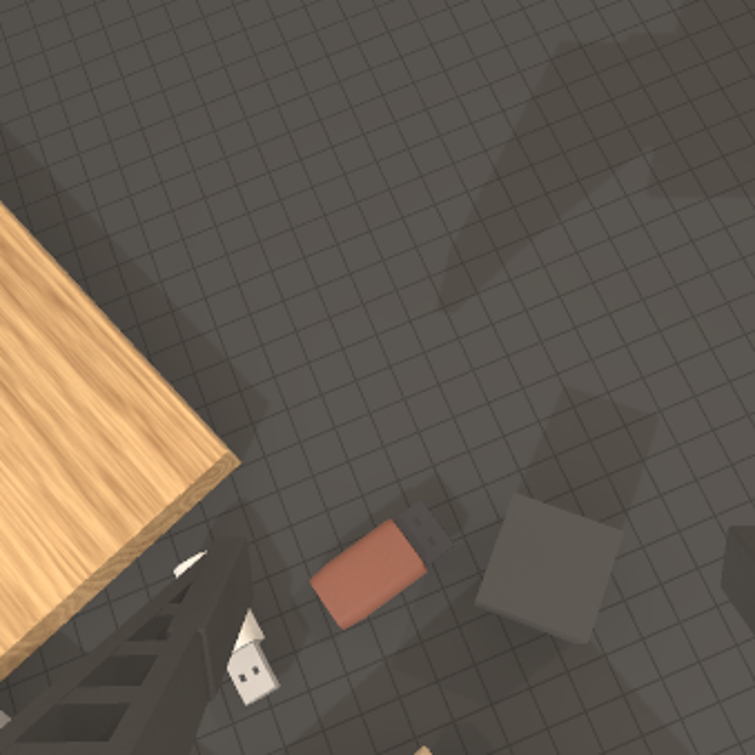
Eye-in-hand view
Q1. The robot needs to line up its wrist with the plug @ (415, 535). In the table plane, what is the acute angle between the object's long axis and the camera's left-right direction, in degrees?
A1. approximately 35 deg

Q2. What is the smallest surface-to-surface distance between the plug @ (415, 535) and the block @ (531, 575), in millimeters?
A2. approximately 10 millimetres

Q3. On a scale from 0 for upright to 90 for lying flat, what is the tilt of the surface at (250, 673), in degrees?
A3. approximately 89 deg

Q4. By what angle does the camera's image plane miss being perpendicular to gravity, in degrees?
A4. approximately 21 deg

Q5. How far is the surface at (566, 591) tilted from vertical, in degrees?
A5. approximately 90 deg

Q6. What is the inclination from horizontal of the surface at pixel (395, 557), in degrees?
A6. approximately 0 deg

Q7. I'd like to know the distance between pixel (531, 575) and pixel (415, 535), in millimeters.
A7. approximately 35 millimetres

